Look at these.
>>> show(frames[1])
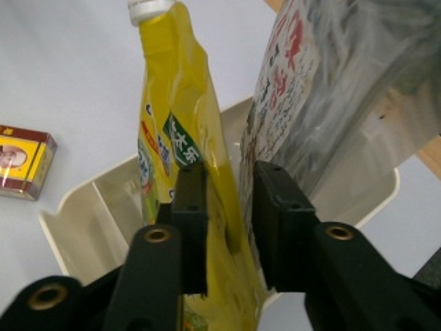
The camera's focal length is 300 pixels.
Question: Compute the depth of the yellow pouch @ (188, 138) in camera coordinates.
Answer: 9.4 centimeters

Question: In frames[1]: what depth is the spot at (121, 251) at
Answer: 25.2 centimeters

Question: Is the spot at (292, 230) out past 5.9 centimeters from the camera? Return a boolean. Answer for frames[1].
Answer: True

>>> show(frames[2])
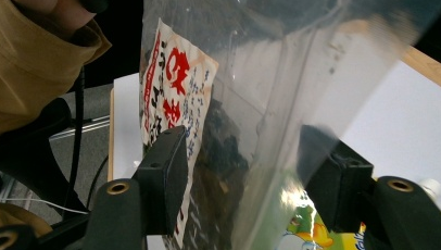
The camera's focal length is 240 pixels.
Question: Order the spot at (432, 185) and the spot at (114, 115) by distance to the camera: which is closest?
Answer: The spot at (432, 185)

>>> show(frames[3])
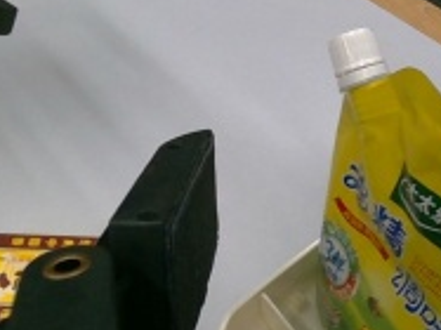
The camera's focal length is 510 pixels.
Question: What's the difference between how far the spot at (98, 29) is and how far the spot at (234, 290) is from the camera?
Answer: 17.5 centimeters

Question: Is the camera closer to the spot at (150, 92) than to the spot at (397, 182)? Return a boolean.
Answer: False

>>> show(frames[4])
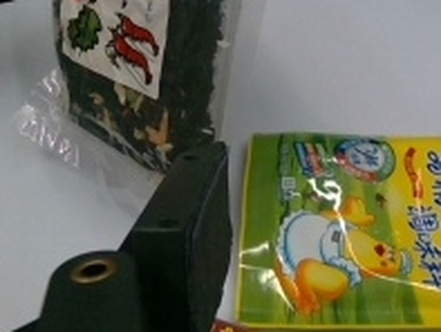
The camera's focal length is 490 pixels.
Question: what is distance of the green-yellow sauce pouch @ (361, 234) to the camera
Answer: 28.0 centimeters

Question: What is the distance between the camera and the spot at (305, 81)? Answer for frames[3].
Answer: 46.4 centimeters

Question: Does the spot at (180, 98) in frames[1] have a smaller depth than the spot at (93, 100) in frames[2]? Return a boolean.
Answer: True

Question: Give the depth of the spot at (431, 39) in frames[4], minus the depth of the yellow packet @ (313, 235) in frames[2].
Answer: 19.6 centimeters

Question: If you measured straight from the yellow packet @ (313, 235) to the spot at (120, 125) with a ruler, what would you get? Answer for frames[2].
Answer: 31.7 centimeters

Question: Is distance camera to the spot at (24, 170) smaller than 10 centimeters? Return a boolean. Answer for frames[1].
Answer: False

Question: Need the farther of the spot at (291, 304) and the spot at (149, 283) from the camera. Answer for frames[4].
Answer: The spot at (291, 304)

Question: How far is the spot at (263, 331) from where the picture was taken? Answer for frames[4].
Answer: 27.1 centimeters

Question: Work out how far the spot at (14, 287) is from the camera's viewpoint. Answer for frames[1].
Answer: 23.2 centimeters

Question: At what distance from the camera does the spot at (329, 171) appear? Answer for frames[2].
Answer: 7.5 centimeters

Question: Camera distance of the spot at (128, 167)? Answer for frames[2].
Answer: 33.0 centimeters

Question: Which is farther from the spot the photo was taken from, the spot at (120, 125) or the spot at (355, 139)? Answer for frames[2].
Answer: The spot at (120, 125)

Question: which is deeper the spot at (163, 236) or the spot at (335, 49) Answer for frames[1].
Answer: The spot at (335, 49)

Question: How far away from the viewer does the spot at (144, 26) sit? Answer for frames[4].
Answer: 26.0 centimeters

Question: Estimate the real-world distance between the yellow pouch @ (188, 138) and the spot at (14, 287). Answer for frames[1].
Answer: 23.5 centimeters

